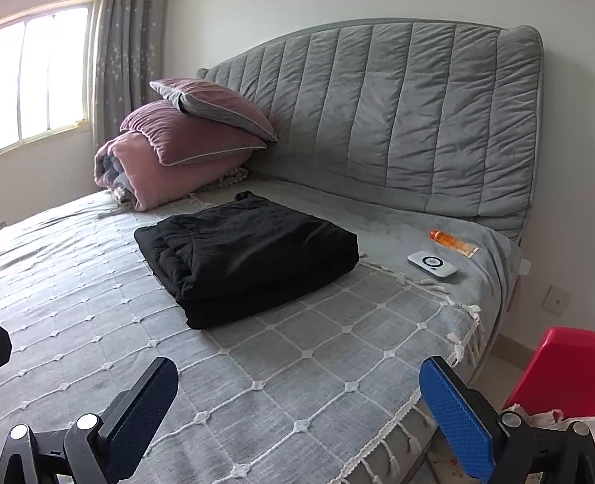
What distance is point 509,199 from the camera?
0.57 meters

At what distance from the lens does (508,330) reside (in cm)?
75.9

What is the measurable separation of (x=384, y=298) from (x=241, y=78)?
4.217 feet

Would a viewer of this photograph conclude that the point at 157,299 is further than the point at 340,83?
No

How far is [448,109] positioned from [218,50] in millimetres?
1486

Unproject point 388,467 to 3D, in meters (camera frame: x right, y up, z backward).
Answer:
(0.085, -0.204, -0.200)

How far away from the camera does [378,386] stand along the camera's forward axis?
278mm

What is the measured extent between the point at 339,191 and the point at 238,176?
18.31 inches

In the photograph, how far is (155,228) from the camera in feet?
1.77

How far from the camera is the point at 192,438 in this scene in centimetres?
22.0

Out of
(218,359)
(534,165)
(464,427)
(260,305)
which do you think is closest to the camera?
(464,427)

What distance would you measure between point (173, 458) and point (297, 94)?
1.10 m

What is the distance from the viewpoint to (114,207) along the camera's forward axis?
1.04 meters

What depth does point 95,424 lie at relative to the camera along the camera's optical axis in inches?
2.19

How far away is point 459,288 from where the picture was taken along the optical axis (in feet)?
1.46

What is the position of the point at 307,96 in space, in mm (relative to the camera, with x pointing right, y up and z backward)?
(35, 525, -957)

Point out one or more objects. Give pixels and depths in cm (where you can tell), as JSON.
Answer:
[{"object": "orange tube", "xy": [454, 241], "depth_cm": 60.1}, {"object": "red chair", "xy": [591, 392]}]

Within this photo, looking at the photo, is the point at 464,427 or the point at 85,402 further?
the point at 85,402
